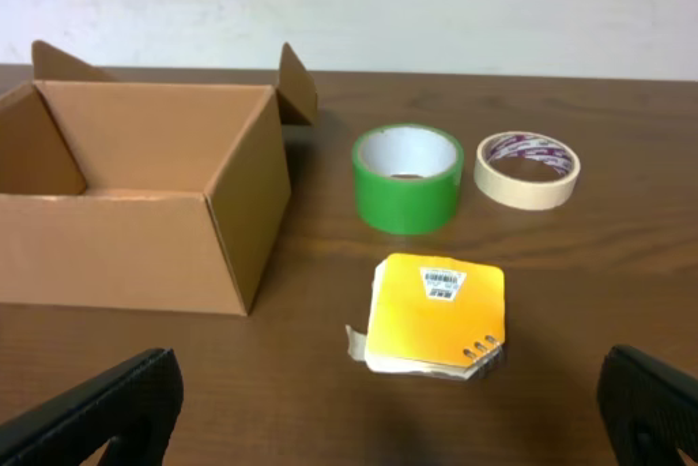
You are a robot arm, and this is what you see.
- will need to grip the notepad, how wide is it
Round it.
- 0.08 meters
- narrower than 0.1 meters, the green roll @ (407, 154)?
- yep
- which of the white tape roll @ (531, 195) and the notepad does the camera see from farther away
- the white tape roll
